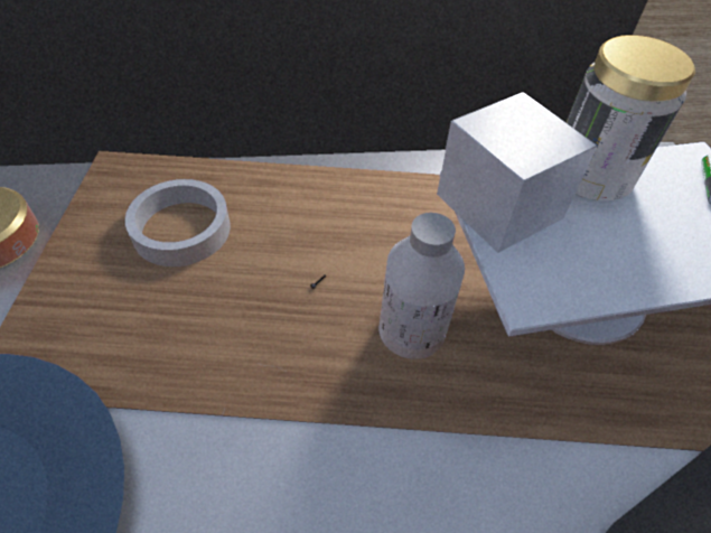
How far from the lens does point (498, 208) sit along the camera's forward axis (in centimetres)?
37.7

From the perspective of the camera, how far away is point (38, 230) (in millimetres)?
523

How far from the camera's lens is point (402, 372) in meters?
0.442

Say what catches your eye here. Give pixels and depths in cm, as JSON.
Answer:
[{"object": "jar", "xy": [627, 110], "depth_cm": 36.9}, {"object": "box", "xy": [512, 169], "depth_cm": 35.0}, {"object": "bottle", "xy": [421, 288], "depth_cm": 38.0}]

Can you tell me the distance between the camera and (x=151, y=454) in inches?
15.57

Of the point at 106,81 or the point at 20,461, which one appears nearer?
the point at 20,461

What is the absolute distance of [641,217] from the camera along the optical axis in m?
0.428

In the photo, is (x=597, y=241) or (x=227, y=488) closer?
(x=227, y=488)

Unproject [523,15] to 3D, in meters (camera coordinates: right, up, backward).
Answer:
(0.217, 0.324, -0.700)

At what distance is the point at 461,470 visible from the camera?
15.55 inches

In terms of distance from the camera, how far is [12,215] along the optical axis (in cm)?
49.2

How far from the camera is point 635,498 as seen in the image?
38.6 centimetres

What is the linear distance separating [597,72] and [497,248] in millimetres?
140

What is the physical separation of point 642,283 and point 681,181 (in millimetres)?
130

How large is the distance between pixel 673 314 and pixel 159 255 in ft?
1.531

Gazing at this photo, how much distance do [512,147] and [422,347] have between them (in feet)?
0.558

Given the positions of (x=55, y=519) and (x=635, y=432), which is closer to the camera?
(x=55, y=519)

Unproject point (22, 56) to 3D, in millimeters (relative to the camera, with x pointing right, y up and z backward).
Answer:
(-416, 263, -679)
